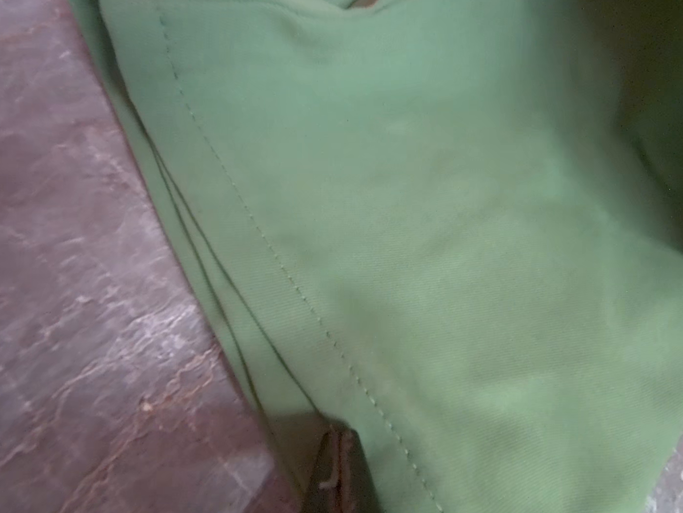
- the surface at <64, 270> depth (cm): 9.4
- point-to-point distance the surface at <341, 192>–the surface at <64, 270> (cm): 8.4
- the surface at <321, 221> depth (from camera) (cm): 10.5
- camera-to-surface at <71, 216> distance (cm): 9.9
